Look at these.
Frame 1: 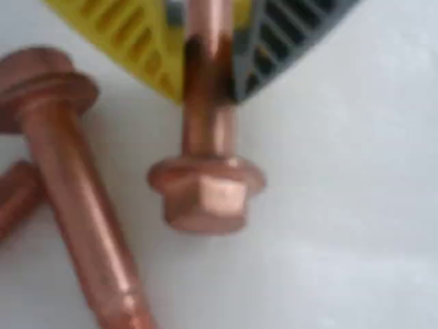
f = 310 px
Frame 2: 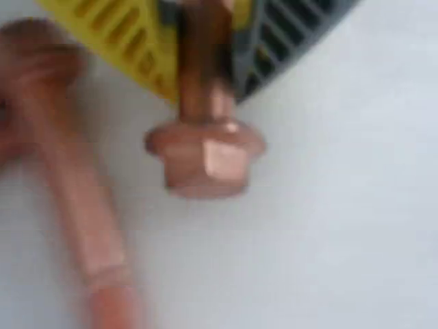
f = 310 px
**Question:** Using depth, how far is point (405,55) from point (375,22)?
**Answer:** 19 millimeters.

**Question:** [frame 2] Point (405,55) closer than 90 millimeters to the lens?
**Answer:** No.

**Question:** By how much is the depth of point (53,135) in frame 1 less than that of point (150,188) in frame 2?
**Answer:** 27 millimeters.

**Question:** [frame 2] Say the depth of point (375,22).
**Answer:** 140 millimeters.

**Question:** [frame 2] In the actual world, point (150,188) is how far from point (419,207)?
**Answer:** 124 millimeters.

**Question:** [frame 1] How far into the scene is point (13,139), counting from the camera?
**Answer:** 155 millimeters.

